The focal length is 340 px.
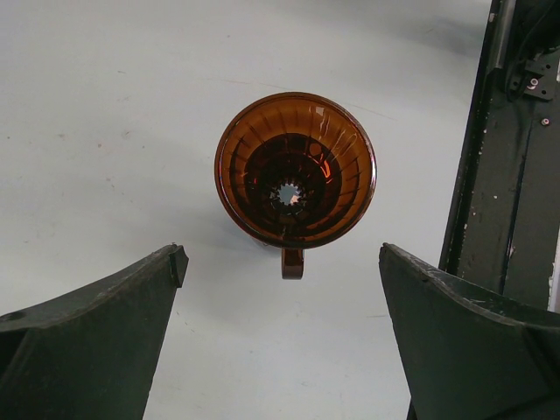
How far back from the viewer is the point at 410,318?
0.376 feet

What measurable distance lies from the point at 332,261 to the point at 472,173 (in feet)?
0.734

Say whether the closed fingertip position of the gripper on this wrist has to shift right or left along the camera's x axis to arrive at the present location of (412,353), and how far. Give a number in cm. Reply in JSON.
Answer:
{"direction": "right", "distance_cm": 4.6}

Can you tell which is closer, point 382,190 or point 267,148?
point 267,148

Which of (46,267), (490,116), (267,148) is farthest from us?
(490,116)

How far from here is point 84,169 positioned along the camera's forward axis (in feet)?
1.394

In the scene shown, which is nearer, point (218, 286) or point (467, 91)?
point (218, 286)

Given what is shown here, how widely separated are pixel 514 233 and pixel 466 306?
0.433 meters

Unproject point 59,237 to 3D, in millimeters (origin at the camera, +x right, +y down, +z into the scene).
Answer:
(-269, 30, 409)

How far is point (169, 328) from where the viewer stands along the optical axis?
0.396 m

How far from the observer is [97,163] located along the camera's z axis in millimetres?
427

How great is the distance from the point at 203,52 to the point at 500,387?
19.30 inches

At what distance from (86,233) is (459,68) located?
1.778ft

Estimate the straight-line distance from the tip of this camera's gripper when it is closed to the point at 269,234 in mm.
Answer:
69

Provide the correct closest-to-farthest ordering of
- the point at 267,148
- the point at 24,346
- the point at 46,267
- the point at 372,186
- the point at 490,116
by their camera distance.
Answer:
the point at 24,346, the point at 372,186, the point at 267,148, the point at 46,267, the point at 490,116

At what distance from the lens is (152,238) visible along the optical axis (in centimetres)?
41.4

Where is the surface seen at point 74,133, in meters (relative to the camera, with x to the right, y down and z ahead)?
(-0.266, -0.101, 0.432)

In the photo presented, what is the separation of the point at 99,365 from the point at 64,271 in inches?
15.03

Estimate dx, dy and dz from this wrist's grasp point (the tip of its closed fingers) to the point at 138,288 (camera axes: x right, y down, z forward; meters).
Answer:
(-0.044, 0.007, -0.041)

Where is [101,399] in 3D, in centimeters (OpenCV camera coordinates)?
(-4.7, 4.8, 8.7)

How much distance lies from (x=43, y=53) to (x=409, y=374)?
1.833 ft

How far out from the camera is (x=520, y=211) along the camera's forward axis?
439 mm

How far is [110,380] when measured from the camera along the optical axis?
0.301ft

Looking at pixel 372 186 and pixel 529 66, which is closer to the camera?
pixel 372 186

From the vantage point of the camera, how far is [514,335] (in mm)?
64

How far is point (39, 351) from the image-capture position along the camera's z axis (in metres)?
0.065

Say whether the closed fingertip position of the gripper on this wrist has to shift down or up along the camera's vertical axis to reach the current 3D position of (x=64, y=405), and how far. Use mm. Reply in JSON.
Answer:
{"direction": "down", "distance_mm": 25}
